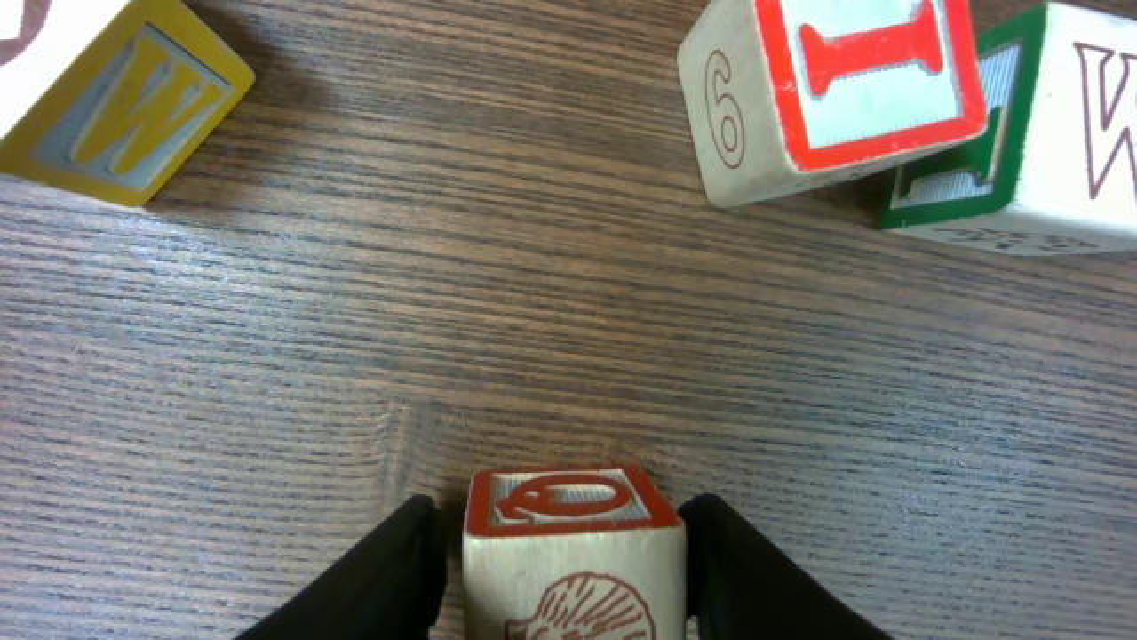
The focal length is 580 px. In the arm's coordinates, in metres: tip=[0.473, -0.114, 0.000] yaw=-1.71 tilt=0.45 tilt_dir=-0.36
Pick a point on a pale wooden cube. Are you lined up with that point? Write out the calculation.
Pale wooden cube: at (572, 568)
Where the gripper would land: (565, 525)
Gap right in the picture ≈ 0.000 m
Gap up in the picture ≈ 0.002 m
Picture right, in the arm's axes = (cos(yaw), sin(yaw)) = (cos(-1.71), sin(-1.71)) = (-0.139, -0.990)
Picture up, in the arm's axes = (-sin(yaw), cos(yaw)) = (0.990, -0.139)
Move = gap right · picture right + gap up · picture up = 0.000 · (-0.139, -0.990) + 0.002 · (0.990, -0.139) = (0.002, 0.000) m
Target = tip + move = (0.473, -0.114) + (0.002, 0.000) = (0.475, -0.114) m
Length of the move = √(0.002² + 0.000²) = 0.002 m
Lined up (within 0.02 m)? 0.002 < 0.02, so yes
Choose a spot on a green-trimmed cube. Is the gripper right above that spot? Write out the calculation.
Green-trimmed cube: at (1049, 152)
Where the gripper would land: (565, 525)
Gap right in the picture ≈ 0.066 m
Gap up in the picture ≈ 0.058 m
Picture right, in the arm's axes = (cos(yaw), sin(yaw)) = (cos(-1.71), sin(-1.71)) = (-0.139, -0.990)
Picture up, in the arm's axes = (-sin(yaw), cos(yaw)) = (0.990, -0.139)
Move = gap right · picture right + gap up · picture up = 0.066 · (-0.139, -0.990) + 0.058 · (0.990, -0.139) = (0.048, -0.073) m
Target = tip + move = (0.473, -0.114) + (0.048, -0.073) = (0.521, -0.187) m
Length of the move = √(0.048² + (-0.073)²) = 0.087 m
Lined up (within 0.02 m)? 0.087 ≥ 0.02, so no
